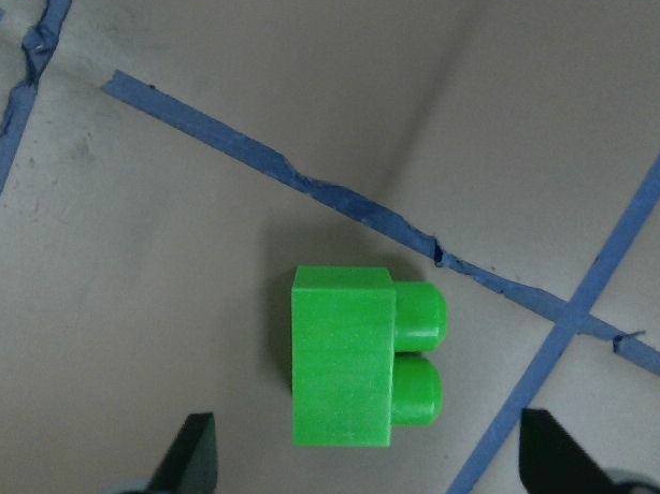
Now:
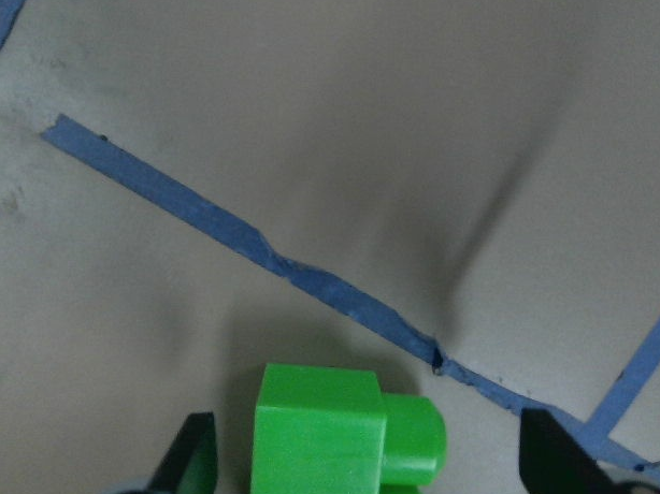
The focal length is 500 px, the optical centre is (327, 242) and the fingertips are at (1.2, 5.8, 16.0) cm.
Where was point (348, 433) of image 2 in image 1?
[366, 307]
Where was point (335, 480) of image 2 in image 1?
[358, 344]
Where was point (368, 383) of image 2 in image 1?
[381, 274]
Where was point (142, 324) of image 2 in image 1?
[194, 240]
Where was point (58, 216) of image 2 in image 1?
[121, 155]
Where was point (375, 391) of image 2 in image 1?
[387, 278]
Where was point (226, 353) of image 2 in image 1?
[263, 260]
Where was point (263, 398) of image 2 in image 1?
[297, 285]
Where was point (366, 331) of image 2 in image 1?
[376, 234]
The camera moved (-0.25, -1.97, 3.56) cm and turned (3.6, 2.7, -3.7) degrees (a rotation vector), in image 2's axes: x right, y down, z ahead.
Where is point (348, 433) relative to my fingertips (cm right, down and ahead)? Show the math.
Same point in image 1: (366, 307)
Lens distortion: small
Without the rotation = (366, 307) rotated by (-3.6, -2.7, 3.7) degrees = (337, 341)
Parallax in y = 341 - 433 = -92 px
Pixels from centre = 341 - 242 = 99 px
Depth = (focal length × move down - pixels from centre × move ahead) / parallax = (500 × (-1.97) - 99 × 3.56) / (-92) = (-985 - 352.44) / (-92) = -1337.44 / (-92) = 14.5 cm
Right of the camera = (x - centre x) × depth / focal length = (348 - 327) × 14.5 / 500 = 0.6 cm
Down from the camera = (y - centre y) × depth / focal length = (433 - 242) × 14.5 / 500 = 5.5 cm
Offset = (right, down, depth) - fingertips = (0.6, 5.5, 14.5) - (1.2, 5.8, 16.0) = (-0.6, -0.3, -1.5) cm
Between the fingers? yes
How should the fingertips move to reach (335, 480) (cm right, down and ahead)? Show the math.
Same point in image 1: (358, 344)
Lens distortion: small
Without the rotation = (358, 344) rotated by (-3.6, -2.7, 3.7) degrees = (327, 378)
Parallax in y = 378 - 480 = -102 px
Pixels from centre = 378 - 242 = 136 px
Depth = (focal length × move down - pixels from centre × move ahead) / parallax = (500 × (-1.97) - 136 × 3.56) / (-102) = (-985 - 484.16) / (-102) = -1469.16 / (-102) = 14.4 cm
Right of the camera = (x - centre x) × depth / focal length = (335 - 327) × 14.4 / 500 = 0.2 cm
Down from the camera = (y - centre y) × depth / focal length = (480 - 242) × 14.4 / 500 = 6.9 cm
Offset = (right, down, depth) - fingertips = (0.2, 6.9, 14.4) - (1.2, 5.8, 16.0) = (-1.0, 1.1, -1.6) cm
Between the fingers? yes
